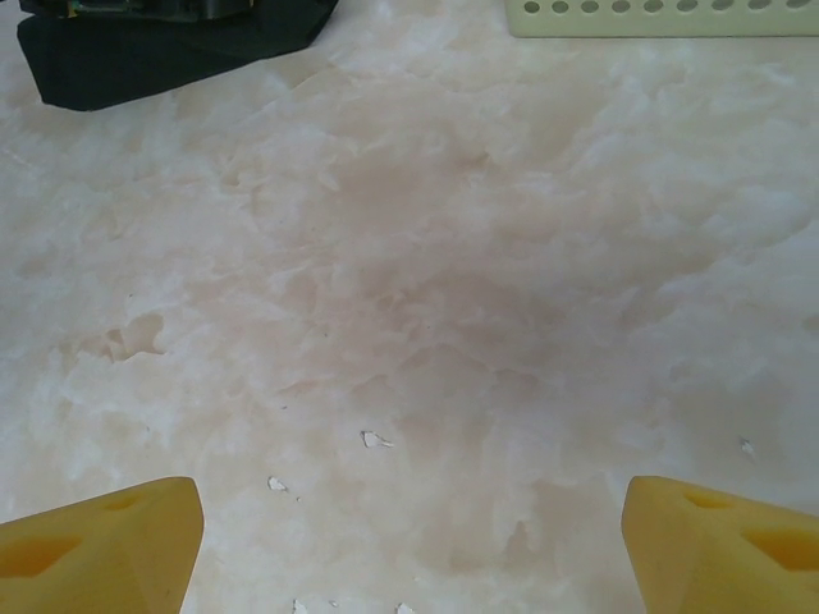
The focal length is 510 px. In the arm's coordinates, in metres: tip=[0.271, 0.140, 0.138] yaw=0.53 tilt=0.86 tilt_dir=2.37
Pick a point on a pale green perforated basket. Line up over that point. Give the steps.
Pale green perforated basket: pixel (532, 18)
Where the gripper would land: (502, 504)
Offset right in the image ≈ 0.036 m
Offset up in the image ≈ 0.245 m
Image right, in the arm's axes = (cos(yaw), sin(yaw)) = (cos(0.53), sin(0.53)) = (0.863, 0.506)
Image up, in the arm's axes = (-sin(yaw), cos(yaw)) = (-0.506, 0.863)
Move = offset right × image right + offset up × image up = 0.036 × (0.863, 0.506) + 0.245 × (-0.506, 0.863) = (-0.093, 0.230) m
Goal = tip + move = (0.271, 0.140) + (-0.093, 0.230) = (0.178, 0.370) m
Distance to move = √((-0.093)² + 0.230²) = 0.248 m
Lined up already (within 0.02 m)? 0.248 ≥ 0.02, so no
